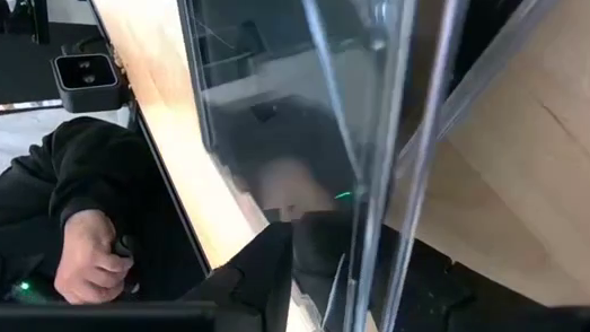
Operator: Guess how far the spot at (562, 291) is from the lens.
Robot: 7.6 centimetres
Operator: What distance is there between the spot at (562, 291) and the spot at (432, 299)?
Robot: 3.3 centimetres
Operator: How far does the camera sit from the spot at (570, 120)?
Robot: 7.0 centimetres
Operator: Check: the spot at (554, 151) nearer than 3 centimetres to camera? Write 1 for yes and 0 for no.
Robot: 0
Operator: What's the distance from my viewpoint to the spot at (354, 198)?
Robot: 10.8 centimetres
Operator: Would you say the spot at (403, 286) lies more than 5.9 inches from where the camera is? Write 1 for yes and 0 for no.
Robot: 0
